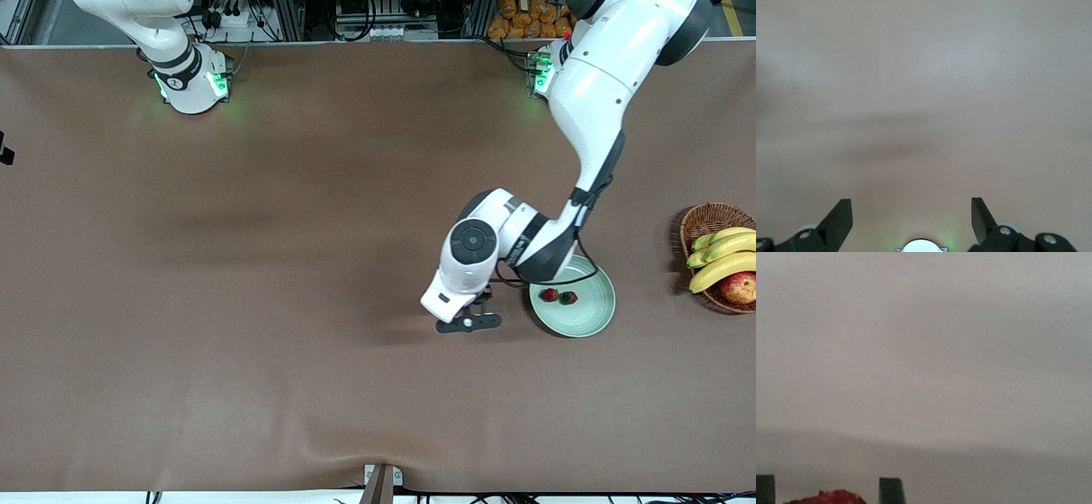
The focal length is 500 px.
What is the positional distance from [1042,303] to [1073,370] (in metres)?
0.03

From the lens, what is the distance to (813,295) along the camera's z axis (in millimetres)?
204

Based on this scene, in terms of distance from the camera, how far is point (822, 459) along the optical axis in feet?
0.71

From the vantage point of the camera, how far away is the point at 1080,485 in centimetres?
22.5

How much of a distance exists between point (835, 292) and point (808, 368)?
34 mm

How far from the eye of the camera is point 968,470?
221 mm

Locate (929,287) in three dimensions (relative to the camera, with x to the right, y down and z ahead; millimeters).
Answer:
(2, -37, 206)

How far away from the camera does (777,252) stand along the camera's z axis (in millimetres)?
200

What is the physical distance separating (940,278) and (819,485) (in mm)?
103

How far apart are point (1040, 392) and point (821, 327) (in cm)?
9.5

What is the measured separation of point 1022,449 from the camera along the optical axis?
221 mm

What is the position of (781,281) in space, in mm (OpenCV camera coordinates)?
(-60, -41, 202)

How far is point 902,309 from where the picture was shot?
0.21 metres

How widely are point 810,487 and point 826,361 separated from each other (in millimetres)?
56

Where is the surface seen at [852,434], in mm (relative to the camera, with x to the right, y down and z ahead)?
(-31, 24, 216)

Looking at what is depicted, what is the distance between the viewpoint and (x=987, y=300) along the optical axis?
0.684ft

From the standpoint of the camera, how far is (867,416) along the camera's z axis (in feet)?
0.70

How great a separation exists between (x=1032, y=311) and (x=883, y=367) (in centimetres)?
6.5
